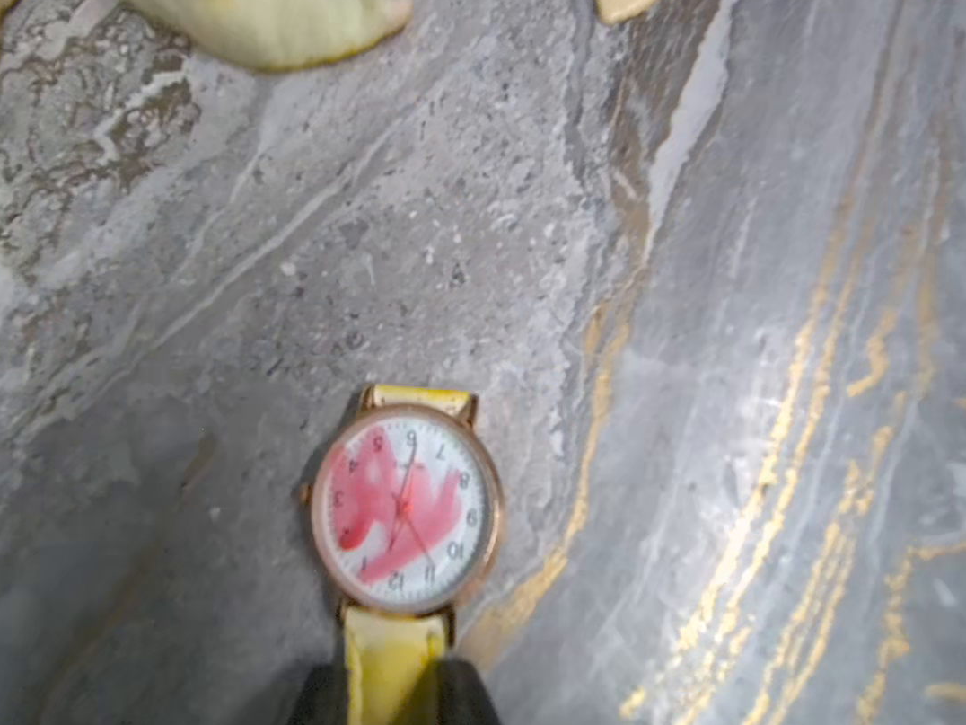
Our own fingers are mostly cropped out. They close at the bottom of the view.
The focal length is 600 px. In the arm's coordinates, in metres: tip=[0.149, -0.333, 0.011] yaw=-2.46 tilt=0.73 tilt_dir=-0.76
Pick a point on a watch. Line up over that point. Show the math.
Watch: pixel (405, 503)
Where the gripper would land: (402, 701)
Offset right in the image ≈ 0.001 m
Offset up in the image ≈ 0.029 m
Image right, in the arm's axes = (cos(yaw), sin(yaw)) = (cos(-2.46), sin(-2.46)) = (-0.777, -0.630)
Image up, in the arm's axes = (-sin(yaw), cos(yaw)) = (0.630, -0.777)
Move = offset right · image right + offset up · image up = 0.001 · (-0.777, -0.630) + 0.029 · (0.630, -0.777) = (0.017, -0.023) m
New position = tip + move = (0.149, -0.333) + (0.017, -0.023) = (0.166, -0.356) m
Distance to move = √(0.017² + (-0.023)²) = 0.029 m
Lined up before moving (within 0.02 m)? 0.029 ≥ 0.02, so no
